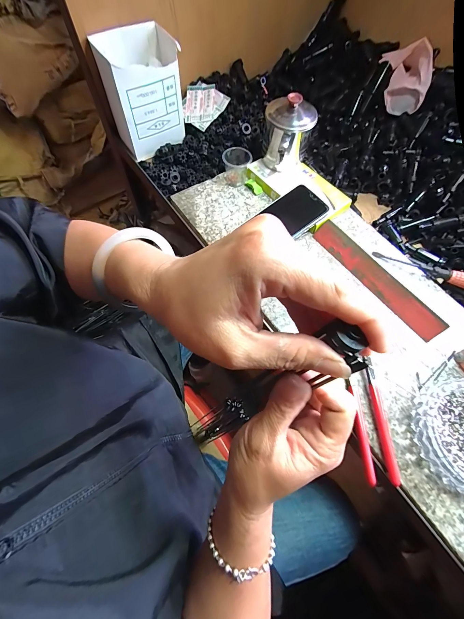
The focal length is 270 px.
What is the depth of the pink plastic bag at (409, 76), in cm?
52.1
